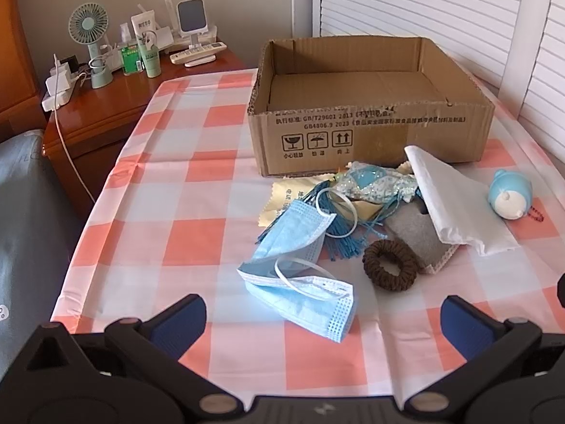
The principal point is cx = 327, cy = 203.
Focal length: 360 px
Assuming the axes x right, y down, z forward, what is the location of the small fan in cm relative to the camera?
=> (-54.3, -43.5, 61.2)
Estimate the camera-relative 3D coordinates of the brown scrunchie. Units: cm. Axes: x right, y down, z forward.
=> (5.9, 3.2, 28.9)
